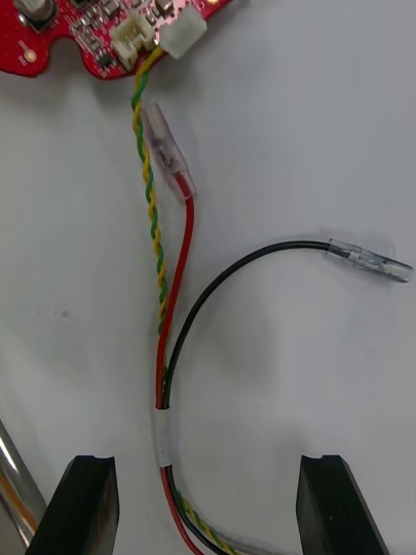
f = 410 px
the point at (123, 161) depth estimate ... 10.1 centimeters
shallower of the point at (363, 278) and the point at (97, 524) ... the point at (97, 524)
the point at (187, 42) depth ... 7.8 centimeters
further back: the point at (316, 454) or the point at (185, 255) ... the point at (316, 454)
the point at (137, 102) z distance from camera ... 8.9 centimeters
